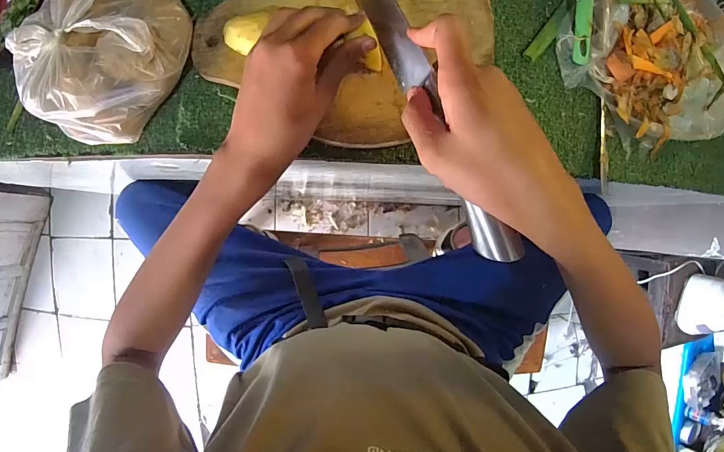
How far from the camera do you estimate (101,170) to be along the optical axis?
4.321 ft

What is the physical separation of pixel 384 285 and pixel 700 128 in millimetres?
451

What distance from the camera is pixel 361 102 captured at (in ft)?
1.09

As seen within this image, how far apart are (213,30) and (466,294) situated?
463 mm

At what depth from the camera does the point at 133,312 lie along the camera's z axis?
316 millimetres

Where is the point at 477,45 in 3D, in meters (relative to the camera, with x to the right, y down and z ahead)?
(0.104, -0.159, 0.337)

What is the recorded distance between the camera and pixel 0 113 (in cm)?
31.7

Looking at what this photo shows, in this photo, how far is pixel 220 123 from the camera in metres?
0.34

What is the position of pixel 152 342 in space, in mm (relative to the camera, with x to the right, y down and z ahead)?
(-180, 103, 320)

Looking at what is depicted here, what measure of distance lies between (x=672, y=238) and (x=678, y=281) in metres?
0.18

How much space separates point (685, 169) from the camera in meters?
0.38

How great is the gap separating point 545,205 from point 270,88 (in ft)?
0.63

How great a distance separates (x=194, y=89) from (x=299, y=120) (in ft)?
0.42

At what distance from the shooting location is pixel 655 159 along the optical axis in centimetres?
37.7

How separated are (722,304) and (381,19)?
1.12m

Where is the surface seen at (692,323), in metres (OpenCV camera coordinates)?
(0.941, 0.288, 0.888)

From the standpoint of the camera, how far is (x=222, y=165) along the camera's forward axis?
0.30 m

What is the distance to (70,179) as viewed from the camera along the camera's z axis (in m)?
1.24
